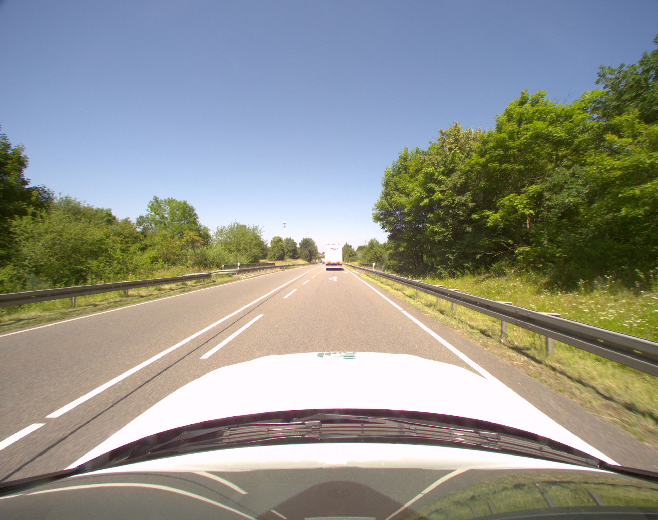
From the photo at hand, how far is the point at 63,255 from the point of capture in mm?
11825

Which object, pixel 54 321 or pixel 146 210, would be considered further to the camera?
pixel 146 210

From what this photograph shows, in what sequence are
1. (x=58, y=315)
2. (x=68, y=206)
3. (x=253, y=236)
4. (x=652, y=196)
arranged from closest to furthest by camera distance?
1. (x=652, y=196)
2. (x=58, y=315)
3. (x=68, y=206)
4. (x=253, y=236)

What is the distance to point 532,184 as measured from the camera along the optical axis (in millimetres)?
9605

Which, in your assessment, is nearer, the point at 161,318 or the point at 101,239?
the point at 161,318

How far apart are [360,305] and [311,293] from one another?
11.4 ft

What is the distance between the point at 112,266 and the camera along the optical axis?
46.0 ft

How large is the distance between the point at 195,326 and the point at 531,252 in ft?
40.8

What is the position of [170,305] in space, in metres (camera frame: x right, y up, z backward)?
(-5.70, -1.62, -8.58)

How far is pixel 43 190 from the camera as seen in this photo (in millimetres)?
14714

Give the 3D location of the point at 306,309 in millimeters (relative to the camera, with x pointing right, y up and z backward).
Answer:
(-849, -1555, -7657)

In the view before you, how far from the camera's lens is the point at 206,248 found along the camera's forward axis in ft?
78.3

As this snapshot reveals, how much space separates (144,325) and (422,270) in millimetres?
19555

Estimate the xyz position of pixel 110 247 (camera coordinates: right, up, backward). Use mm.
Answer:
(-12228, 594, -13498)

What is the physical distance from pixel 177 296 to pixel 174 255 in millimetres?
14924

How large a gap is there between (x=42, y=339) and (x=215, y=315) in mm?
3168

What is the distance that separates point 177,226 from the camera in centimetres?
3436

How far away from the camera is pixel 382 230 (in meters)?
27.9

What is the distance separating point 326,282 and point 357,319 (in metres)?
10.3

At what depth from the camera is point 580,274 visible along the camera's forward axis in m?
8.03

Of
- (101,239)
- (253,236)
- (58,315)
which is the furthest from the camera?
(253,236)

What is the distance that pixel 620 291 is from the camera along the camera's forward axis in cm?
651

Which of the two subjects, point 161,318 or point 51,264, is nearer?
point 161,318
